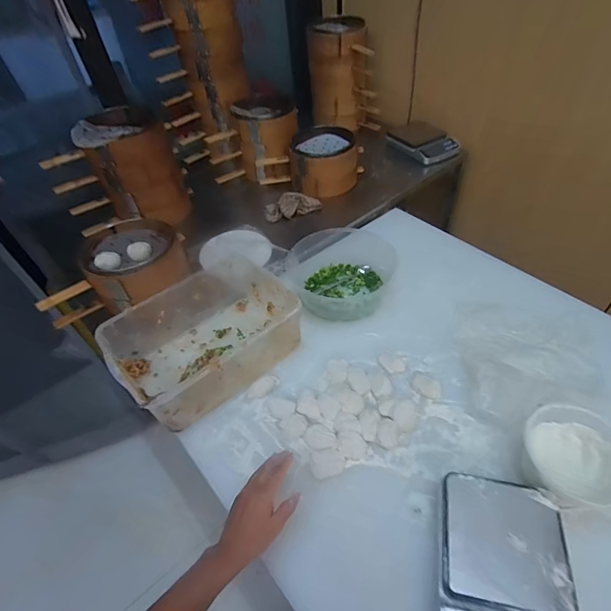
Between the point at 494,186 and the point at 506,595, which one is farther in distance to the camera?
the point at 494,186

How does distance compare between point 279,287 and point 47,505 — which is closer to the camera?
point 279,287

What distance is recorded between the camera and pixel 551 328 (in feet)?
2.399

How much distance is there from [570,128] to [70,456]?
222.8cm

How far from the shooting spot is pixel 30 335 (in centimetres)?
165.9

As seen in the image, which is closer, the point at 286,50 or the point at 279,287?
the point at 279,287

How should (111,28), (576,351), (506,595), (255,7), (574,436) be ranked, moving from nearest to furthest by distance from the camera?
1. (506,595)
2. (574,436)
3. (576,351)
4. (111,28)
5. (255,7)

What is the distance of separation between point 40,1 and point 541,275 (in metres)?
1.667

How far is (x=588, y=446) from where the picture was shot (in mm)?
529

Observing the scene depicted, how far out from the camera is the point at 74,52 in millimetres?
1080

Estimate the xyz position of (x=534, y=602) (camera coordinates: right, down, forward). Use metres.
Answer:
(0.269, 0.348, 0.405)

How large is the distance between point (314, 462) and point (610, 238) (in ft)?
3.768

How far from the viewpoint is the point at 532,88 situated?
3.741ft

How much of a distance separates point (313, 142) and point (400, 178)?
28.8 centimetres

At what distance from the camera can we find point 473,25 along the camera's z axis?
114.2 centimetres

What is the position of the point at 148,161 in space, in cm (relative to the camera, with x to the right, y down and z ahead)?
(-38.0, -34.8, 95.6)

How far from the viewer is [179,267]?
875 mm

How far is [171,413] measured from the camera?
592 millimetres

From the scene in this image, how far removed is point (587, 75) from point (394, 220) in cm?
67.7

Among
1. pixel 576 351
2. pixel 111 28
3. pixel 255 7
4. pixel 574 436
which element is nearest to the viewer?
pixel 574 436

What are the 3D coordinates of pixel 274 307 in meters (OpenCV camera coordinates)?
(-0.062, 0.007, 0.784)

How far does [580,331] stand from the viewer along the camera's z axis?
706 millimetres

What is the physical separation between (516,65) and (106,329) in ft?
4.387
